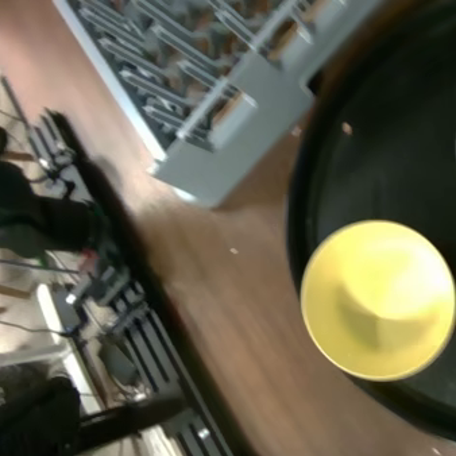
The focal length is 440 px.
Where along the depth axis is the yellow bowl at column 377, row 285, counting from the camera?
That's 38 centimeters.
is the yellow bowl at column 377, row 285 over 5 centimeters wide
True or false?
True
